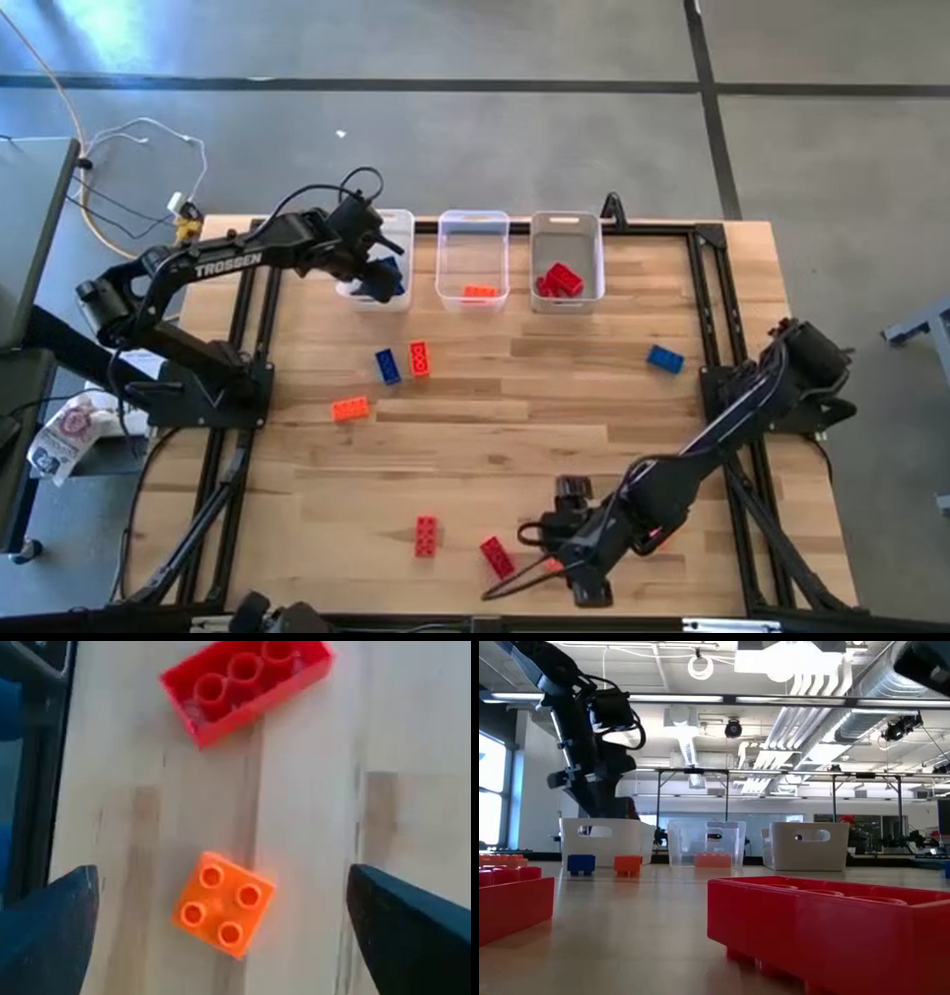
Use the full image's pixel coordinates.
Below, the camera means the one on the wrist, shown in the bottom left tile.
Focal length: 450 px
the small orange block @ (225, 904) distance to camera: 0.175 m
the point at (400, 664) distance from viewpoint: 0.197 m
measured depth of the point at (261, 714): 0.199 m
